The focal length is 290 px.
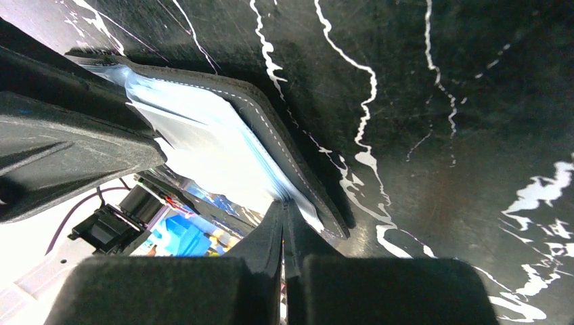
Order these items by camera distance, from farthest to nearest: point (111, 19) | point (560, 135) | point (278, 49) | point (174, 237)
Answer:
point (174, 237) > point (111, 19) > point (278, 49) > point (560, 135)

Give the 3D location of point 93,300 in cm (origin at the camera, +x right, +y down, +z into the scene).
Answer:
(-2.0, 1.4, 3.0)

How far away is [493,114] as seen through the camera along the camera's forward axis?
0.174 ft

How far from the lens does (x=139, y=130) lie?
137 millimetres

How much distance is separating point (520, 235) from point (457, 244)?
2.5 cm

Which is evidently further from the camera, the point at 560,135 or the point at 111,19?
the point at 111,19

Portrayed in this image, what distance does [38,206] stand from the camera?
0.422ft

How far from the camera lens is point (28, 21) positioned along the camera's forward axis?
160 millimetres

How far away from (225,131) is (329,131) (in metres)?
0.036

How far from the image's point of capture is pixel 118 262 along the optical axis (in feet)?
0.108

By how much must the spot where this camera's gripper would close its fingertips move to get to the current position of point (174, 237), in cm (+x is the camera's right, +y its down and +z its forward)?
(-33.6, 19.8, 72.9)

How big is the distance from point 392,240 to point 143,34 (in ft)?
0.417

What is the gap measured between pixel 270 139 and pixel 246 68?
0.022 metres

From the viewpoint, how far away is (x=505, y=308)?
122mm

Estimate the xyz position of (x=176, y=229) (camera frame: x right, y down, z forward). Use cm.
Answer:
(-33.4, 19.3, 88.0)

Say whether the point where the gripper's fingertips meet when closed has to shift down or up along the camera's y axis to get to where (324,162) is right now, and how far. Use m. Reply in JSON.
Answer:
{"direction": "up", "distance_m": 0.020}

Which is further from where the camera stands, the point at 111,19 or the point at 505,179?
the point at 111,19

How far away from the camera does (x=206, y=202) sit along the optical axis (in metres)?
0.368

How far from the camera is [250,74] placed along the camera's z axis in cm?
8.5

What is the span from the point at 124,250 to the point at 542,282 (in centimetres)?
50.6

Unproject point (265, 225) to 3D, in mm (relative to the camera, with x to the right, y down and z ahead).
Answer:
(-8, 21, 104)

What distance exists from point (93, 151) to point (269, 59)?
3.65 inches

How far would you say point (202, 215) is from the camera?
526 mm

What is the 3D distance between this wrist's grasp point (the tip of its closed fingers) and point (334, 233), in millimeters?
32

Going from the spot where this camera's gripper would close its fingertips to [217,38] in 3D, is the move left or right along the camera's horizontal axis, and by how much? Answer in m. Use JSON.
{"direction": "left", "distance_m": 0.017}

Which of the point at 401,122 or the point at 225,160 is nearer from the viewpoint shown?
the point at 401,122

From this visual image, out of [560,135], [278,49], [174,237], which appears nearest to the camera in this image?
[560,135]
